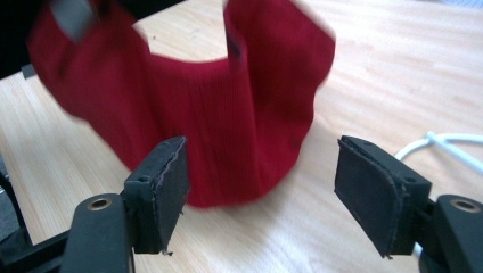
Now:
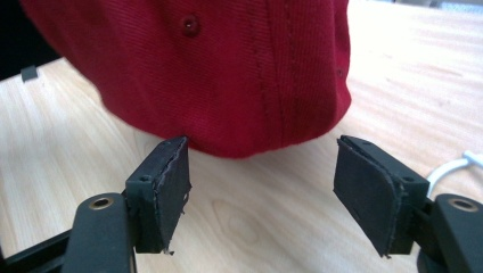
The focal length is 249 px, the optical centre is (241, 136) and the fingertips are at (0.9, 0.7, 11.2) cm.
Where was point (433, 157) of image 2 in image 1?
[401, 138]
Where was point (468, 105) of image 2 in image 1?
[436, 91]
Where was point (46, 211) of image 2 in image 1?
[63, 195]
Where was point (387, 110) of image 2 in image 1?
[365, 98]
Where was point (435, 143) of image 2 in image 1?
[404, 126]
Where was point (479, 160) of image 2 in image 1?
[438, 140]
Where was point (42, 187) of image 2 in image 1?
[57, 175]
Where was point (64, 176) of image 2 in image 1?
[76, 166]
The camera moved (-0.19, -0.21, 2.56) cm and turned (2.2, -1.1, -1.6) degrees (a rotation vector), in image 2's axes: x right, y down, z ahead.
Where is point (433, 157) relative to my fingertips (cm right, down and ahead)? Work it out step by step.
In image 1: (401, 138)
Lens distortion: small
Corrected for the turn = (401, 138) rotated by (-2.2, 1.1, 1.6) degrees = (408, 152)
Disparity in x = 408 − 433 = -25 px
Pixels from centre = 408 − 241 = 167 px
Depth = (focal length × move right − pixels from centre × move ahead) ÷ disparity = (249 × (-0.19) − 167 × 2.56) ÷ (-25) = (-47.31 − 427.52) ÷ (-25) = -474.83 ÷ (-25) = 19.0 cm
Right of the camera ≈ 14.9 cm
Down from the camera ≈ 1.7 cm
Offset = (right, down, depth) − fingertips = (14.9, 1.7, 19.0) − (0.9, 0.7, 11.2) = (14.0, 1.0, 7.8) cm
Is that point where the fingertips would close? no
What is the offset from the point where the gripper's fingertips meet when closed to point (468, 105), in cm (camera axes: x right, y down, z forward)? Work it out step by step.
In image 1: (436, 91)
Lens distortion: small
Corrected for the turn = (436, 91) rotated by (-2.2, 1.1, 1.6) degrees = (444, 106)
Disparity in x = 444 − 468 = -24 px
Pixels from centre = 444 − 241 = 203 px
Depth = (focal length × move right − pixels from centre × move ahead) ÷ disparity = (249 × (-0.19) − 203 × 2.56) ÷ (-24) = (-47.31 − 519.68) ÷ (-24) = -566.99 ÷ (-24) = 23.6 cm
Right of the camera ≈ 21.8 cm
Down from the camera ≈ -3.0 cm
Offset = (right, down, depth) − fingertips = (21.8, -3.0, 23.6) − (0.9, 0.7, 11.2) = (20.9, -3.7, 12.4) cm
Is that point where the fingertips would close? no
